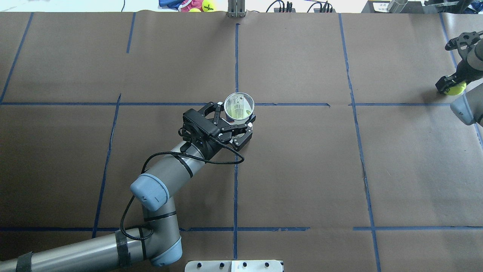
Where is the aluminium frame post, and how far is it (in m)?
(236, 9), 0.993 m
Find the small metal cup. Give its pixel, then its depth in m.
(393, 7), 1.077 m
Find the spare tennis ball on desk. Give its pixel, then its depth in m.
(207, 5), 1.120 m
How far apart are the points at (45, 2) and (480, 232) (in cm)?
186.1
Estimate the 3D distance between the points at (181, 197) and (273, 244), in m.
0.300
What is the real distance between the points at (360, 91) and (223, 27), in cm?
56.0
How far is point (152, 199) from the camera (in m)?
0.515
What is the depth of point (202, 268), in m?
0.706
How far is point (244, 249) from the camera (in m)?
0.737
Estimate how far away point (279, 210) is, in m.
0.774
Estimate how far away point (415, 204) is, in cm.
78.9
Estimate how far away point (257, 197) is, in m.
0.789
